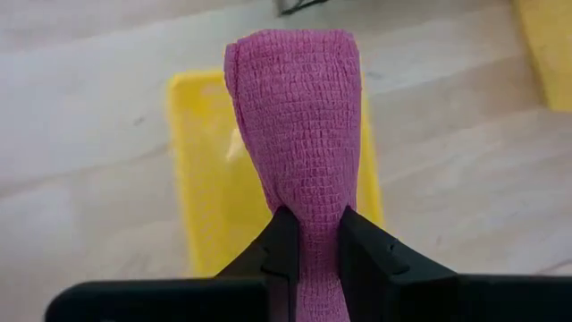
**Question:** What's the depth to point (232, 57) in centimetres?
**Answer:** roughly 9 cm

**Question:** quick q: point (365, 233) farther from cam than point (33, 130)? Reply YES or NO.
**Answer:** NO

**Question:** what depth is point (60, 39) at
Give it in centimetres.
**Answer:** roughly 20 cm

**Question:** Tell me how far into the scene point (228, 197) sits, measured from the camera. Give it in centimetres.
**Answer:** roughly 22 cm

